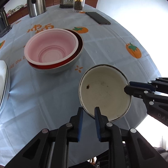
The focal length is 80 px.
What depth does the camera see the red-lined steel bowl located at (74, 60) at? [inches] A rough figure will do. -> 5
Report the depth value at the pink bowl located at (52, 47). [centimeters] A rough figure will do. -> 19
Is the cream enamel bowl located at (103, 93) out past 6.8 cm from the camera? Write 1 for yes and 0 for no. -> 1
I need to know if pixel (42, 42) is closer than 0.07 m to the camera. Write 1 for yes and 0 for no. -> 0
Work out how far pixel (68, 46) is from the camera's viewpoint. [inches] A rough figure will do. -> 7
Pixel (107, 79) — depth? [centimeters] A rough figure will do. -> 17
